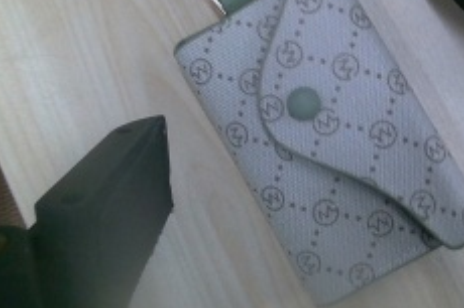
Q: For the grey patterned key pouch, is its width over 9 cm? True or false?
A: False.
Q: Camera-to-grey patterned key pouch range? No need to be exact. Answer in a sentence.
A: The distance from the camera to the grey patterned key pouch is 14 cm.
Q: Need to know how long the grey patterned key pouch is before moving on. No need to be exact. Answer in a sentence.
A: Based on the photo, the length of the grey patterned key pouch is estimated at 10 cm.
